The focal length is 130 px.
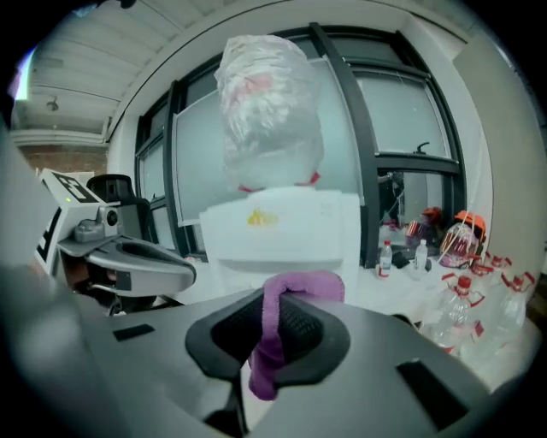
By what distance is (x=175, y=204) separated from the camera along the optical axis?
3.703ft

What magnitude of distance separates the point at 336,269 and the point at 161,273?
9.08 inches

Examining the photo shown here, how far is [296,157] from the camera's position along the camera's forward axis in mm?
241

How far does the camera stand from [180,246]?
1.164 metres

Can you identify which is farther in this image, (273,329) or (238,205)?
(238,205)

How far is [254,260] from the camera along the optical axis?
220 mm

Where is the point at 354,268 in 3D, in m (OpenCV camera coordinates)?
(0.130, 0.073, 0.184)

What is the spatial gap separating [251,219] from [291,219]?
65 mm

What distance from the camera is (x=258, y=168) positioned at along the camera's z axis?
0.812 feet

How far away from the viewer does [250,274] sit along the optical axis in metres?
0.272

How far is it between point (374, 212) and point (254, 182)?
73.1 cm

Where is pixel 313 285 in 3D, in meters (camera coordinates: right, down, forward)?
(0.029, 0.046, 0.088)

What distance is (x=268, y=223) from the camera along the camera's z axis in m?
0.202

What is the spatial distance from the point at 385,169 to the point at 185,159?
165.5 cm

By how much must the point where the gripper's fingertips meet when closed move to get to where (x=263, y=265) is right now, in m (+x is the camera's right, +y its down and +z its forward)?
(-0.015, 0.035, 0.154)

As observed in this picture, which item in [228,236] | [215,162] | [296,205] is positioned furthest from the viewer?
[215,162]

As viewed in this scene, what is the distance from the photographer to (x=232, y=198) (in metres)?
0.990

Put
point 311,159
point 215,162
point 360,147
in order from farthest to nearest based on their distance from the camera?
point 215,162 > point 360,147 > point 311,159

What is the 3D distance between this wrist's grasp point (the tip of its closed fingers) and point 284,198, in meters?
0.125

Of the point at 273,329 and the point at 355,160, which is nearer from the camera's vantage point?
the point at 273,329

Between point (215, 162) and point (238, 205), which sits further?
point (215, 162)

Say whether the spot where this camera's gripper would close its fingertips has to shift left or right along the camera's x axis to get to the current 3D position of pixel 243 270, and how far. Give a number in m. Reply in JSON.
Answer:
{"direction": "left", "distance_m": 0.062}

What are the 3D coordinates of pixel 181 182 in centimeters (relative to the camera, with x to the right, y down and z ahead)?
(-92.7, -40.9, 110.2)

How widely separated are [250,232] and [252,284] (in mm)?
139

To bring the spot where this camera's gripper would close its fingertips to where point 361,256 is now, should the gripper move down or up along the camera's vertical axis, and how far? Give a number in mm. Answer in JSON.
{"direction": "down", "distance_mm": 165}

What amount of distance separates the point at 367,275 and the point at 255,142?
849mm

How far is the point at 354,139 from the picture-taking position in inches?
25.54
